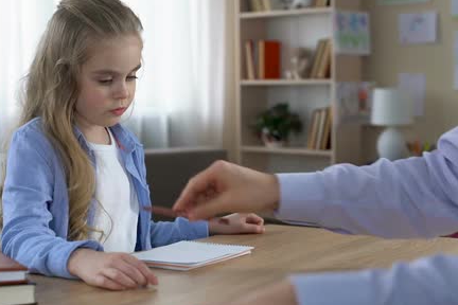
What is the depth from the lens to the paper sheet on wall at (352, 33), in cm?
500.8
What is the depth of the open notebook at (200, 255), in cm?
158.7
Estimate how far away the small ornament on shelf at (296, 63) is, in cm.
526.6
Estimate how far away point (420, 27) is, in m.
5.023
